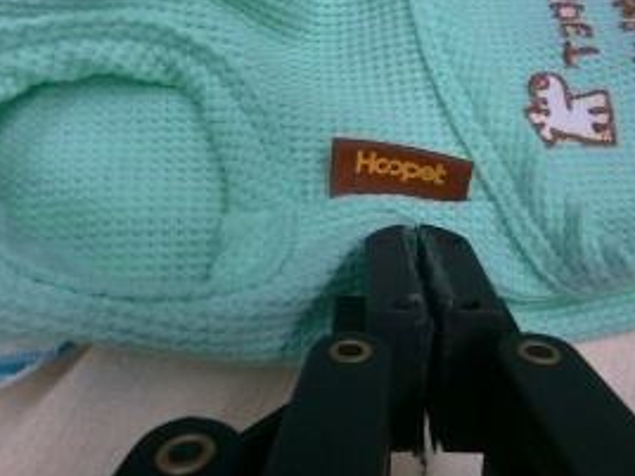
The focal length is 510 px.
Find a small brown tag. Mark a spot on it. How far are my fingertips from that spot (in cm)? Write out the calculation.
Where the fingertips would meet: at (414, 266), depth ≈ 11.2 cm
Small brown tag: at (375, 166), depth ≈ 9.9 cm
Ahead = object depth - fingertip depth = 9.9 - 11.2 = -1.3 cm
Right of the fingertips ≈ -0.9 cm
Down from the fingertips ≈ -2.0 cm
Total distance = sqrt(ahead^2 + right^2 + down^2) = sqrt((-1.3)^2 + (-0.9)^2 + (-2.0)^2) = 2.5 cm
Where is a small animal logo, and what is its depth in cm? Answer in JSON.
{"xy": [567, 117], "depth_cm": 11.2}
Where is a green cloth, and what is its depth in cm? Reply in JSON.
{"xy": [114, 95], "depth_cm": 9.8}
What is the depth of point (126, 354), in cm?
9.1
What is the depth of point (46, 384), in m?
0.101
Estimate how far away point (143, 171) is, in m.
0.096
